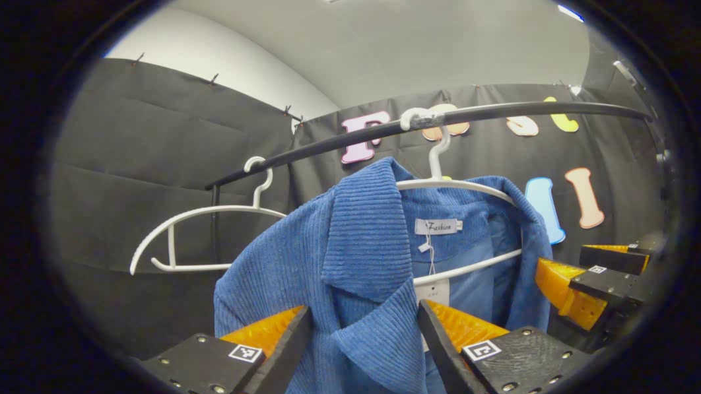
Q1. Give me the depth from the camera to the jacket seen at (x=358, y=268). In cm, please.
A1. 14 cm

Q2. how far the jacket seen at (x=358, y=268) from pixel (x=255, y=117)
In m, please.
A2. 1.35 m

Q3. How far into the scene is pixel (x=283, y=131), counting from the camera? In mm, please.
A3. 1337 mm

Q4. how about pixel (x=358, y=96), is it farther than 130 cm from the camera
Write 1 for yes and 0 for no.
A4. 1

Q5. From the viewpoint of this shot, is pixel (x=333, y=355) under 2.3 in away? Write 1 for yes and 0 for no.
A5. 0

